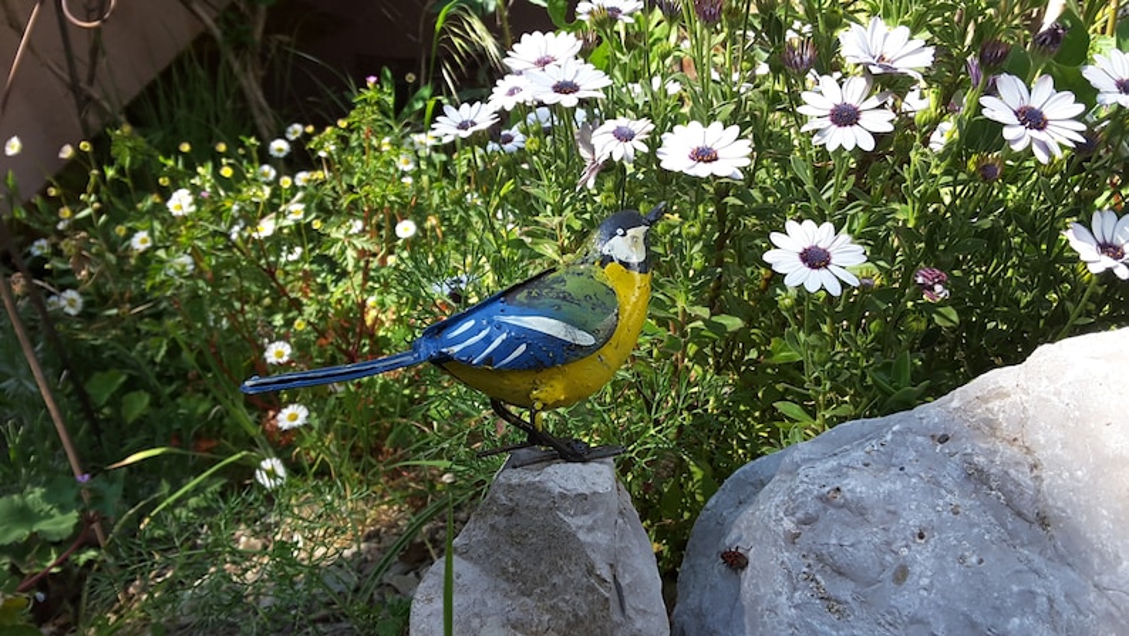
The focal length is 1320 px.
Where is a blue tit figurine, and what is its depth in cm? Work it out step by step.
Position in the image: (533, 335)
Endpoints: (243, 391), (650, 292)
Apparent size = sqrt((650 - 243)^2 + (391 - 292)^2) = 419 px
Real size: about 21.7 cm
Depth = focal length * real size / apparent size = 1320 * 21.7 / 419 = 68.4 cm
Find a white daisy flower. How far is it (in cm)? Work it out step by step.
Position in the image: (814, 256)
Endpoints: (768, 236), (863, 262)
Apparent size = sqrt((863 - 768)^2 + (262 - 236)^2) = 98 px
Real size: about 5.5 cm
Depth = focal length * real size / apparent size = 1320 * 5.5 / 98 = 74.1 cm
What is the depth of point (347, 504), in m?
0.997
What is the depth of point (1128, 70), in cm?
74.6
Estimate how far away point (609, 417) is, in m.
0.861
